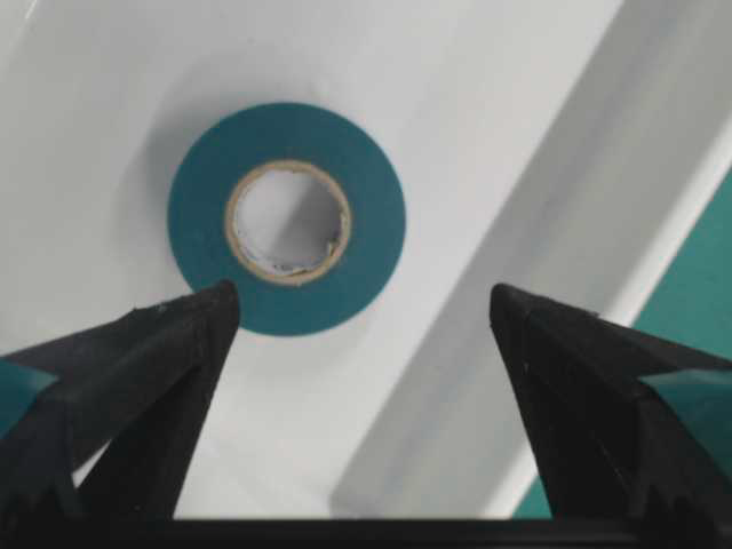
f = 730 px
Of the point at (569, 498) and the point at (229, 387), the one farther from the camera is the point at (229, 387).
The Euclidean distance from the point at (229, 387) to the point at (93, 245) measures 6.3 cm.
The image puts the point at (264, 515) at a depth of 24.9 cm.
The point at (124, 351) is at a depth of 11.0 cm.
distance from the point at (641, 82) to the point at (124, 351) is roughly 18.7 cm
